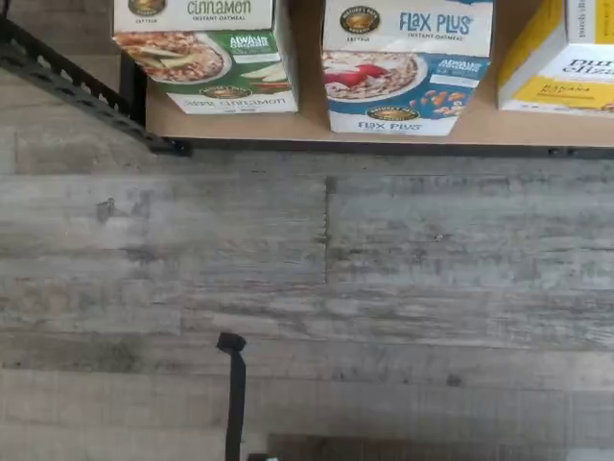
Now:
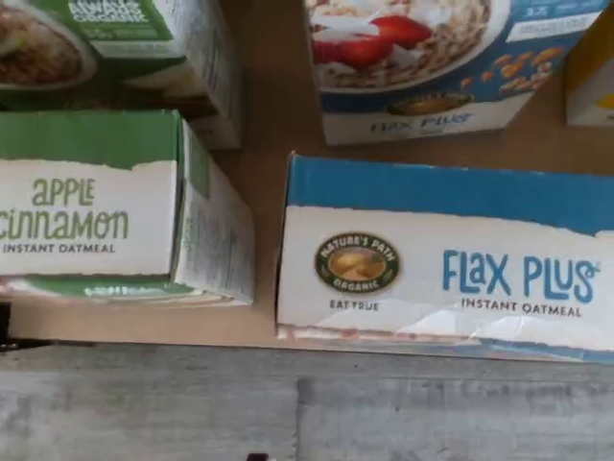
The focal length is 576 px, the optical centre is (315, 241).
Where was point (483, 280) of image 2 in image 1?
[418, 25]
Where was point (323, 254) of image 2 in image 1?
[344, 16]
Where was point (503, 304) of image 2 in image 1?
[427, 36]
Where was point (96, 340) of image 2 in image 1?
[200, 136]
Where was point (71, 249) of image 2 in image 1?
[225, 18]
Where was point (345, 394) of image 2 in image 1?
[358, 186]
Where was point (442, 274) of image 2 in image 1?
[399, 23]
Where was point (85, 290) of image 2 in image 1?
[231, 39]
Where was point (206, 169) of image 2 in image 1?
out of view
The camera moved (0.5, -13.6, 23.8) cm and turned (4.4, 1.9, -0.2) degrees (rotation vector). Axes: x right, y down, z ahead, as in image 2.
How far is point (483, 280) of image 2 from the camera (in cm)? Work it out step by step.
Match in image 1: (418, 25)
Lens distortion: small
With the camera's turn undone = (418, 25) rotated by (-4.4, -1.9, 0.2) degrees = (397, 75)
Disparity in y = 75 - 280 = -205 px
Pixels from centre = 75 - 241 = -166 px
Depth = (focal length * move down - pixels from centre * move ahead) / disparity = (576 * (-13.6) - (-166) * 23.8) / (-205) = (-7833.6 - (-3950.8)) / (-205) = -3882.8 / (-205) = 18.9 cm
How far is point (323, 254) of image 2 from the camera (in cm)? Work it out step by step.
Match in image 1: (344, 16)
Lens distortion: small
With the camera's turn undone = (344, 16) rotated by (-4.4, -1.9, 0.2) degrees = (325, 66)
Disparity in y = 66 - 254 = -188 px
Pixels from centre = 66 - 241 = -175 px
Depth = (focal length * move down - pixels from centre * move ahead) / disparity = (576 * (-13.6) - (-175) * 23.8) / (-188) = (-7833.6 - (-4165)) / (-188) = -3668.6 / (-188) = 19.5 cm
